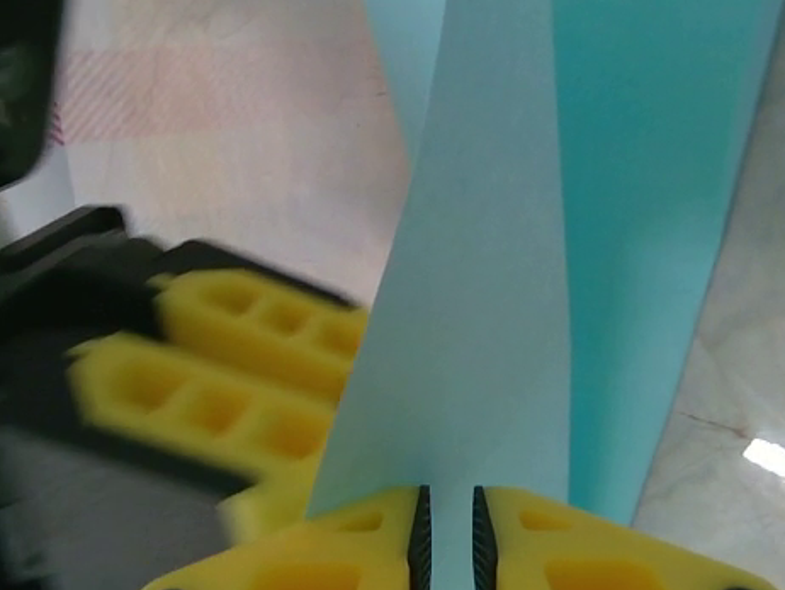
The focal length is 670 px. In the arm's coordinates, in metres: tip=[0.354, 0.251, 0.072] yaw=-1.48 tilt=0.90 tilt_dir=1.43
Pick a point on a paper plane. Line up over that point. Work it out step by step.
Paper plane: at (491, 249)
Where the gripper would land: (692, 391)
Gap right in the image ≈ -0.004 m
Gap up in the image ≈ 0.035 m
Image right, in the arm's axes = (cos(yaw), sin(yaw)) = (cos(-1.48), sin(-1.48)) = (0.091, -0.996)
Image up, in the arm's axes = (-sin(yaw), cos(yaw)) = (0.996, 0.091)
Move = gap right × image right + gap up × image up = -0.004 × (0.091, -0.996) + 0.035 × (0.996, 0.091) = (0.034, 0.007) m
Goal = tip + move = (0.354, 0.251) + (0.034, 0.007) = (0.388, 0.258) m
Distance to move = √(0.034² + 0.007²) = 0.035 m
Lined up to begin with (within 0.02 m)? 0.035 ≥ 0.02, so no
